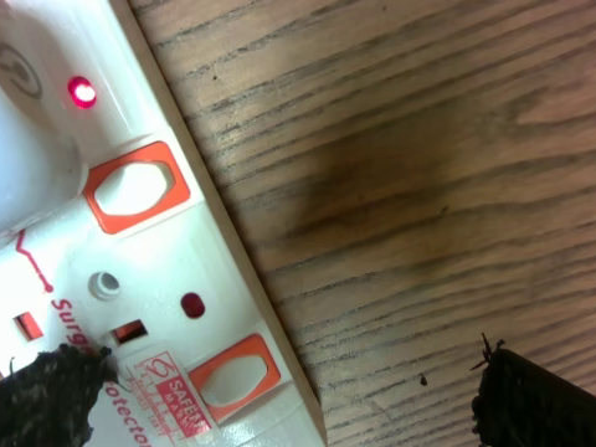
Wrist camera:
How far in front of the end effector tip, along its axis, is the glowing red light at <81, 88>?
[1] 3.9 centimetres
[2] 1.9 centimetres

[2]

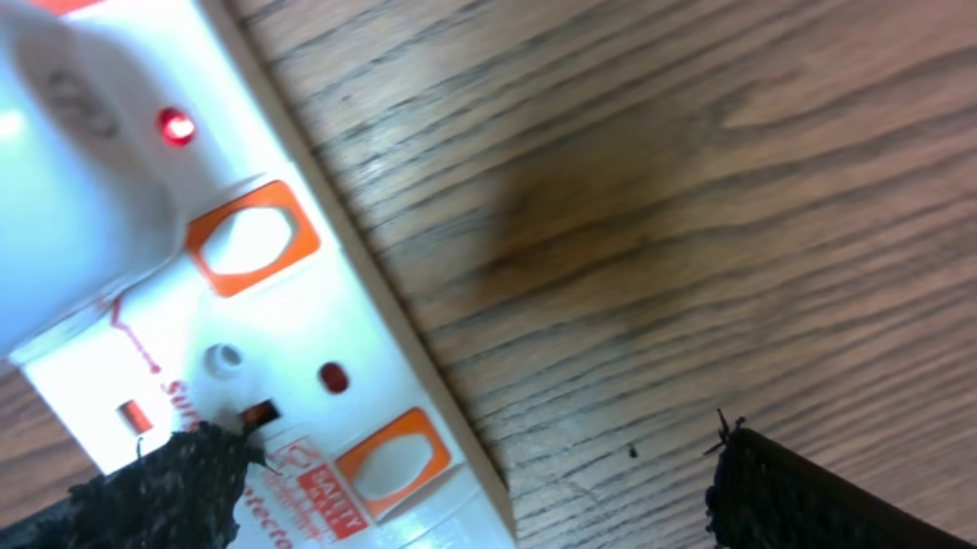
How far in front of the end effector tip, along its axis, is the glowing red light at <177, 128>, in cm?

1.8 centimetres

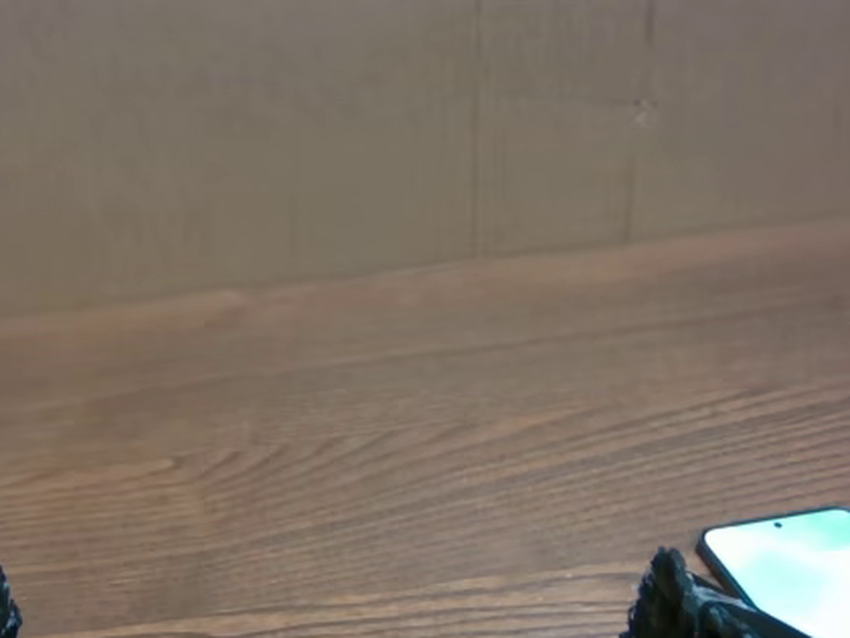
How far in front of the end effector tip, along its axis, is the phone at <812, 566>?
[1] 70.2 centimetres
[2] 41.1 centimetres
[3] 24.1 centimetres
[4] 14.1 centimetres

[4]

